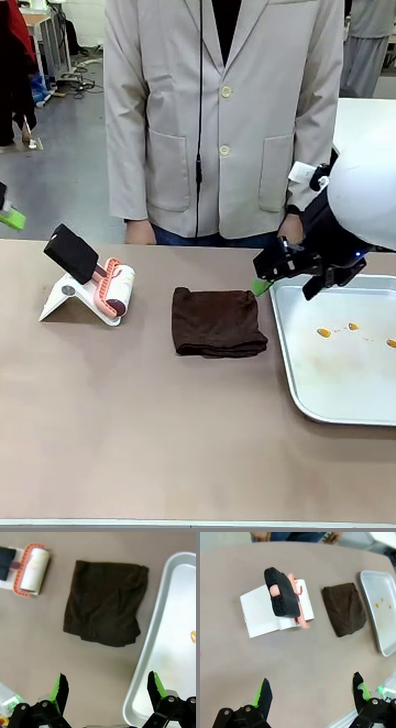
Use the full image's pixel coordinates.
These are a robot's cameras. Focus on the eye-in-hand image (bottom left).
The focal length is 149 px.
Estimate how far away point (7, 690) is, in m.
0.573
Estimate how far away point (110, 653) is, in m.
0.297
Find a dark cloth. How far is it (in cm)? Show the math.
Pixel: (103, 608)
Endpoints: (99, 643), (111, 562)
Apparent size = √((111 − 99)² + (643 − 562)²) = 82 px
Real size ≈ 16.6 cm
Distance = focal length × real size / apparent size = 149 × 16.6 / 82 = 30.2 cm
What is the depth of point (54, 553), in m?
0.339
